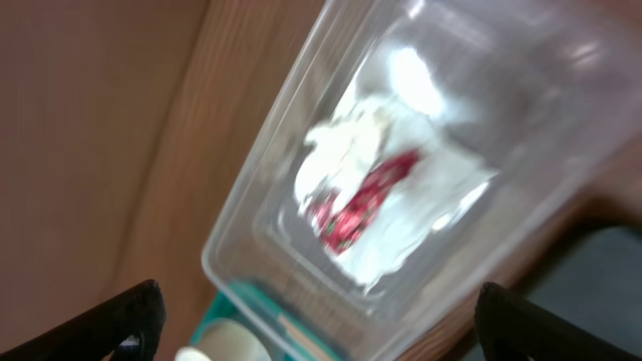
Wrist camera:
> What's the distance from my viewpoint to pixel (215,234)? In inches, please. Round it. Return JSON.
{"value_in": 17}
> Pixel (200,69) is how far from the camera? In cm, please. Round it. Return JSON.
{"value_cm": 39}
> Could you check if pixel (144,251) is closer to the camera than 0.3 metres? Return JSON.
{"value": false}
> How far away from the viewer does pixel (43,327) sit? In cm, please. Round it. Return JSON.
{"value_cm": 52}
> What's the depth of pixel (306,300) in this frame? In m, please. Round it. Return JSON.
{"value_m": 0.40}
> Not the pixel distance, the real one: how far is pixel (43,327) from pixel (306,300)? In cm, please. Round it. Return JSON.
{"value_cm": 46}
